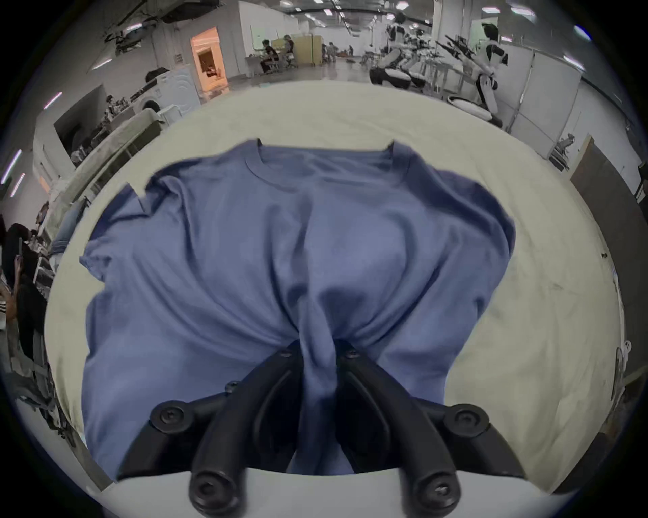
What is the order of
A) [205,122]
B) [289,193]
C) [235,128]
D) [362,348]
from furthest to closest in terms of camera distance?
[205,122] > [235,128] > [289,193] > [362,348]

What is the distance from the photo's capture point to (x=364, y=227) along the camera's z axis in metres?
0.167

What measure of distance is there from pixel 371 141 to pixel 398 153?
42 mm

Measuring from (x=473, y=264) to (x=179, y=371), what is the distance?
311 mm

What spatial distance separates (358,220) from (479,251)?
0.475 ft

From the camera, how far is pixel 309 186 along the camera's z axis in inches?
7.81

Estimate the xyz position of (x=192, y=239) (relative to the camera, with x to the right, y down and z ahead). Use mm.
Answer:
(-144, -22, 178)

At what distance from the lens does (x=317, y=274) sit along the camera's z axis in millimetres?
141

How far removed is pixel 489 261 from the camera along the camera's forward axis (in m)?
0.164

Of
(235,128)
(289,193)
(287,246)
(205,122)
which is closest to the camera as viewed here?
(287,246)

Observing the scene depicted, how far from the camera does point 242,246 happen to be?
169mm

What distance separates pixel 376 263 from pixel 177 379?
214mm

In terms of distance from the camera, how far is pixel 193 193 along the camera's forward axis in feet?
0.678

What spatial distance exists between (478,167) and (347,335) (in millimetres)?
319

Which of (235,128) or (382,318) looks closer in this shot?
(382,318)

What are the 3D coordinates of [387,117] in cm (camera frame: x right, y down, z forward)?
(12.4, -27.9, 29.4)

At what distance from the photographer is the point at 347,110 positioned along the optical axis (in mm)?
308

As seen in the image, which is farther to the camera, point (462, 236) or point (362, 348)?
point (462, 236)

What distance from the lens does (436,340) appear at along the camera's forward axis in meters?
0.132

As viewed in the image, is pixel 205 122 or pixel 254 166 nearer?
pixel 254 166

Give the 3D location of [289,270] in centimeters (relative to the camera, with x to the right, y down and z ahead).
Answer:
(-2.9, 0.9, 15.4)

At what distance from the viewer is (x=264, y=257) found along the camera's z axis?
0.533 feet

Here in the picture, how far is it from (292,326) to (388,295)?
0.265ft
